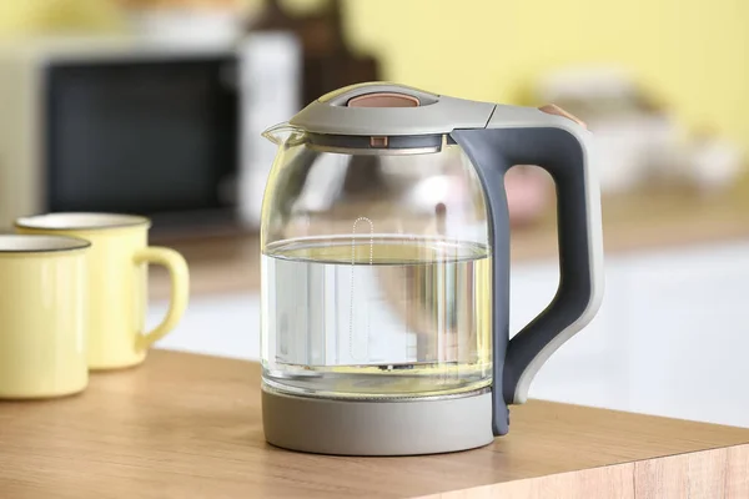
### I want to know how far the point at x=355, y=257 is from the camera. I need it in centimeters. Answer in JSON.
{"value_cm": 151.7}

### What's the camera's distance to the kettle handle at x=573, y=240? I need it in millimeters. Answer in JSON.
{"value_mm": 1502}

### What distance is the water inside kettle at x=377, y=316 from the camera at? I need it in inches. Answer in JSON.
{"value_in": 58.4}

